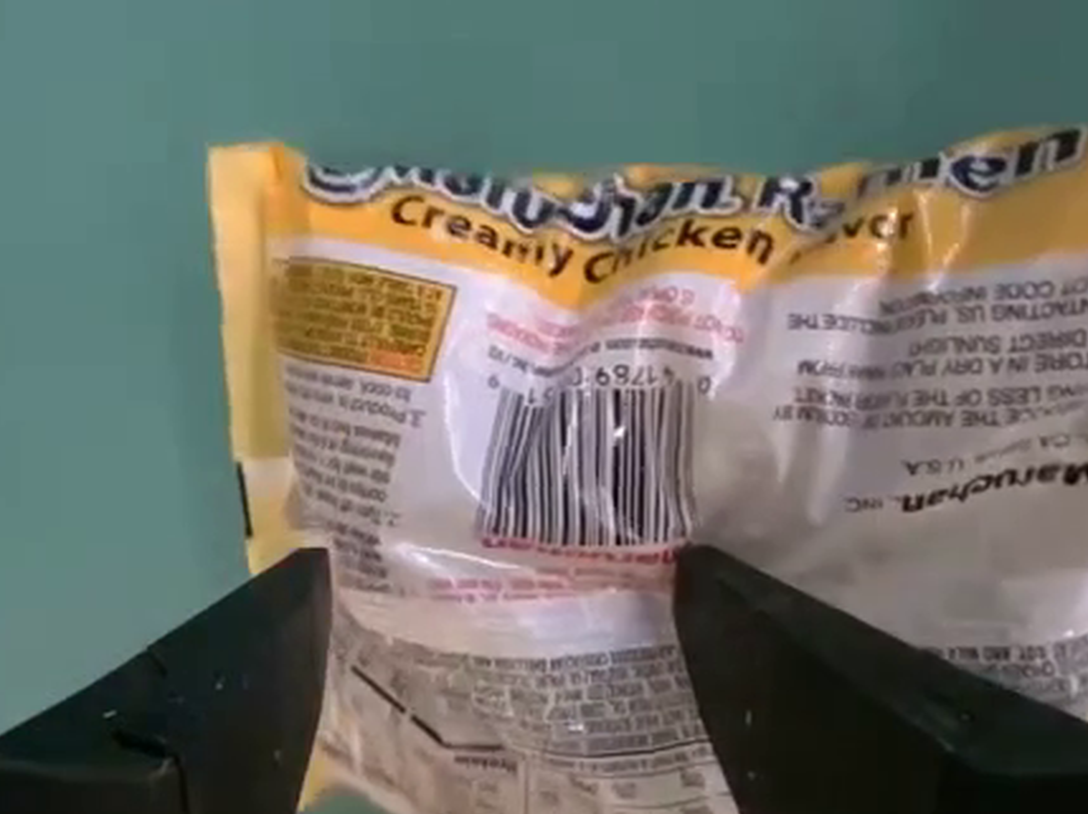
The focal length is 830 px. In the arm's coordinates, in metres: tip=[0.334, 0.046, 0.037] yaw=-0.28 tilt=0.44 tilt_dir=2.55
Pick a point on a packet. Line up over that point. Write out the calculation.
Packet: at (848, 371)
Going straight down, the gripper lands at: (530, 592)
Error right in the picture ≈ 0.036 m
Error up in the picture ≈ 0.031 m
Picture right, in the arm's axes = (cos(yaw), sin(yaw)) = (cos(-0.28), sin(-0.28)) = (0.961, -0.276)
Picture up, in the arm's axes = (-sin(yaw), cos(yaw)) = (0.276, 0.961)
Move = error right · picture right + error up · picture up = 0.036 · (0.961, -0.276) + 0.031 · (0.276, 0.961) = (0.043, 0.020) m
Goal = tip + move = (0.334, 0.046) + (0.043, 0.020) = (0.377, 0.066) m
Length of the move = √(0.043² + 0.020²) = 0.047 m
Lined up before moving (within 0.02 m)? 0.047 ≥ 0.02, so no
